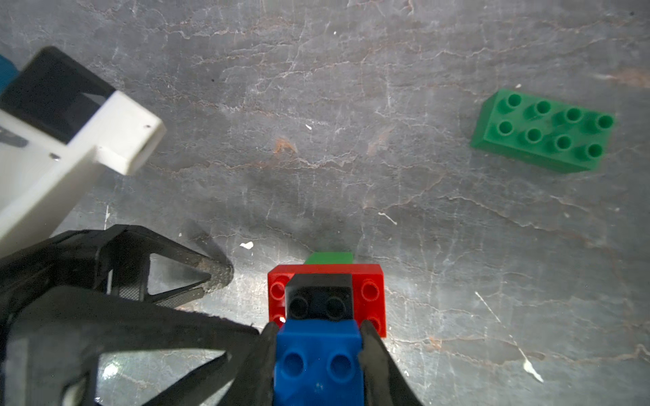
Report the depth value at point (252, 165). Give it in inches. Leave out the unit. 7.6
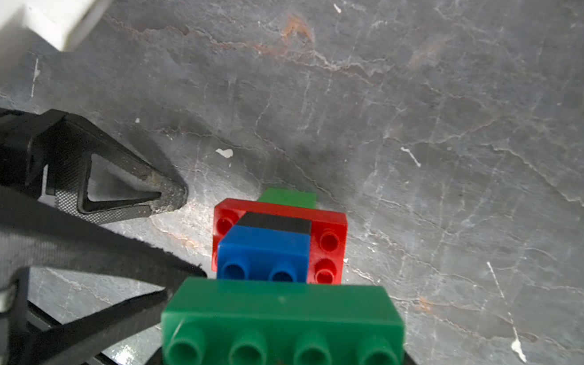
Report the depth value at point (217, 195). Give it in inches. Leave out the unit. 7.9
